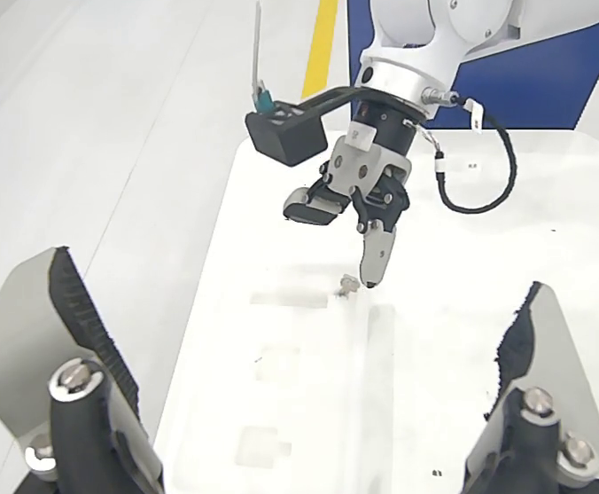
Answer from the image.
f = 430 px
excess range of the blue cabinet @ column 540, row 82 relative to the tray @ column 300, row 311	0.174 m.
range to the spot at pixel column 505, row 283	0.533 m.
the spot at pixel column 190, row 75 vs the spot at pixel column 29, row 38 nearer	The spot at pixel column 190, row 75.
depth reading for the spot at pixel column 196, row 143	1.694 m.
further back: the spot at pixel column 192, row 363 or the spot at pixel column 550, row 444	The spot at pixel column 192, row 363.
Euclidean the tray @ column 300, row 311–the blue cabinet @ column 540, row 82	0.554 m.
distance from camera to the spot at pixel column 229, row 143	1.670 m.
